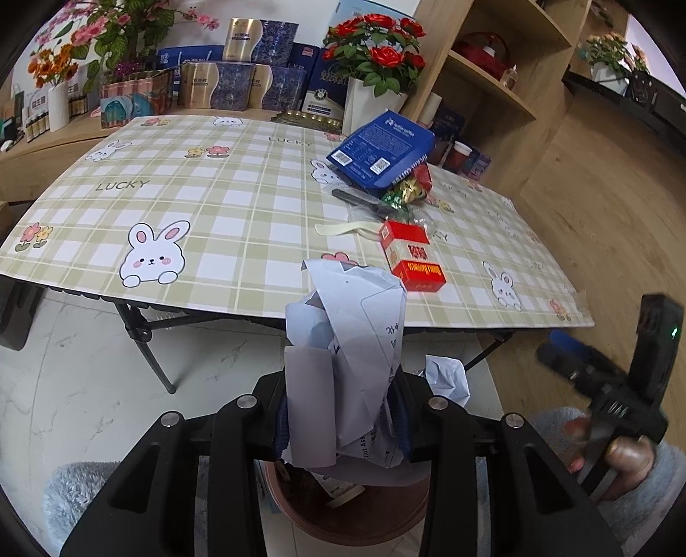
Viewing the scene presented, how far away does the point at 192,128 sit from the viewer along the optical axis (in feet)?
1.405

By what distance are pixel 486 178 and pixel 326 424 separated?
3.462ft

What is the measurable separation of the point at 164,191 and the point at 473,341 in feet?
3.622

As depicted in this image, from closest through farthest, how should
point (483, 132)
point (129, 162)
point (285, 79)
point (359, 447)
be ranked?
point (359, 447)
point (129, 162)
point (285, 79)
point (483, 132)

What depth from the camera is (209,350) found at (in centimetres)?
64.7

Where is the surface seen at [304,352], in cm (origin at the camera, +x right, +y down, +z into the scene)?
(-1.3, 2.3, 8.9)

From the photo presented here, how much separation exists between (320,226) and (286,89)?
2.236 ft

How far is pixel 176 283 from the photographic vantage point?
20.3 centimetres

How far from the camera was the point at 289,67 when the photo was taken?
635 mm

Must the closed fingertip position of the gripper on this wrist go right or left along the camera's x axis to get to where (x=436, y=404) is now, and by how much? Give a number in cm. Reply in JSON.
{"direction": "right", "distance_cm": 3.0}

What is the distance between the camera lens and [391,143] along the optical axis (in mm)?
378

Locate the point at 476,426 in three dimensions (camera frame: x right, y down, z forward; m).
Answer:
(0.042, 0.044, 0.067)

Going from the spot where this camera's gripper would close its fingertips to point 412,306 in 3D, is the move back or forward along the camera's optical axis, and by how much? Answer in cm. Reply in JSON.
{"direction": "forward", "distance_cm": 14.5}

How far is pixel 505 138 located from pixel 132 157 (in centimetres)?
111.1

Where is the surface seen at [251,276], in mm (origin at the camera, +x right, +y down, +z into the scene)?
(-83, -8, 237)

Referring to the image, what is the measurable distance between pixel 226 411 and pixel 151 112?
0.828 m

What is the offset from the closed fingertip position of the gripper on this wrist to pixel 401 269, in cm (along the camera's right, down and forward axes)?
(6.5, -5.1, 14.8)

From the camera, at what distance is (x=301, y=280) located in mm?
252

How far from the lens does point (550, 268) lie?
21.36 inches

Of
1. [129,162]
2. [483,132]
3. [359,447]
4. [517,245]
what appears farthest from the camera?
[483,132]

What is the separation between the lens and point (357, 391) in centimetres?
9.0

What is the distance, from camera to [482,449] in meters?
0.060

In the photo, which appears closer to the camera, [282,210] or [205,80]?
[282,210]

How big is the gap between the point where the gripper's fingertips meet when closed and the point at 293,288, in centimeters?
12.5

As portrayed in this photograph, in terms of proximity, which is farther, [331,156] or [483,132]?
[483,132]
